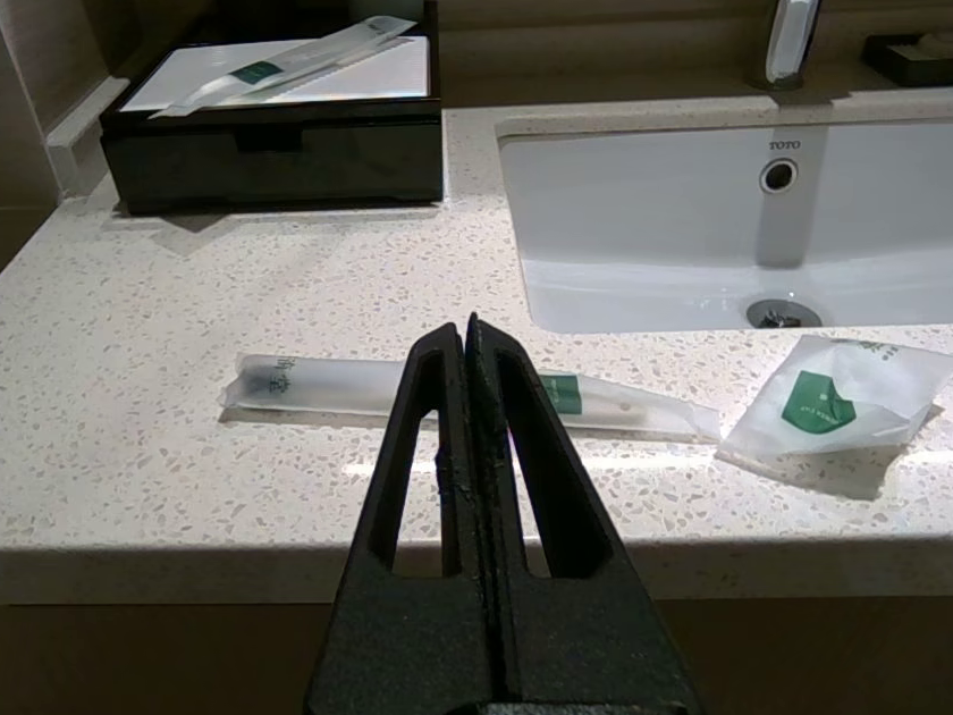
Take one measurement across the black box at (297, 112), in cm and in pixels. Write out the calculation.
Actual size: about 21.0 cm
Edges: (101, 125), (440, 103)
Size in pixels = sqrt((440 - 101)^2 + (125 - 103)^2) = 340 px
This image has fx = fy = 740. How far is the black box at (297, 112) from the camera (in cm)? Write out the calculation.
Distance from the camera = focal length * actual size / size in pixels = 740 * 21.0 / 340 = 45.7 cm
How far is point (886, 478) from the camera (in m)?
0.28
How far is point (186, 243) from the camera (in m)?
0.46
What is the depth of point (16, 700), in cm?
38.7
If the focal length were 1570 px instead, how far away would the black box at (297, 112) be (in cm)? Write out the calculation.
Distance from the camera = focal length * actual size / size in pixels = 1570 * 21.0 / 340 = 97.0 cm
